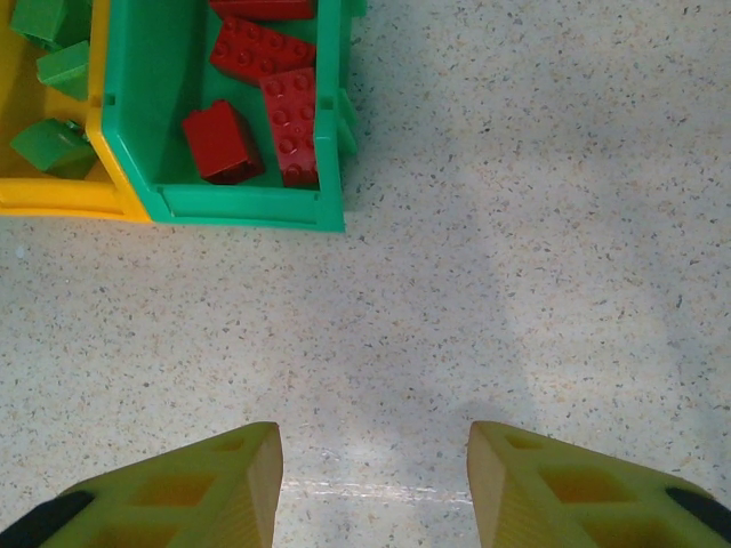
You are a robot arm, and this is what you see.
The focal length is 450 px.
Question: How far away from the viewer does the surface at column 529, row 244 sit?
A. 27.2 cm
B. 12.7 cm
Answer: A.

Question: Do you think the surface at column 522, row 119 or the surface at column 315, row 123 is closer to the camera?
A. the surface at column 315, row 123
B. the surface at column 522, row 119
Answer: A.

Question: Depth of the surface at column 198, row 22 minus depth of the surface at column 491, row 508?
A. 42.9 cm
B. 20.8 cm
C. 88.4 cm
D. 182.2 cm
Answer: B.

Question: how far is the surface at column 522, row 119 from the surface at column 529, row 244 in real life
A. 70.8 cm
B. 7.7 cm
C. 33.9 cm
D. 16.2 cm
Answer: B.

Question: At what distance from the camera does the surface at column 406, row 198 appear?
A. 41.9 cm
B. 28.3 cm
Answer: B.

Question: How far is the surface at column 58, row 240 from me, looking through this camera?
A. 16.0 cm
B. 32.0 cm
C. 8.0 cm
Answer: B.

Question: If you measured straight from the surface at column 58, row 240 to the surface at column 198, row 22 with a ruler, what would you get?
A. 31.1 cm
B. 10.7 cm
C. 18.2 cm
D. 53.0 cm
Answer: C.

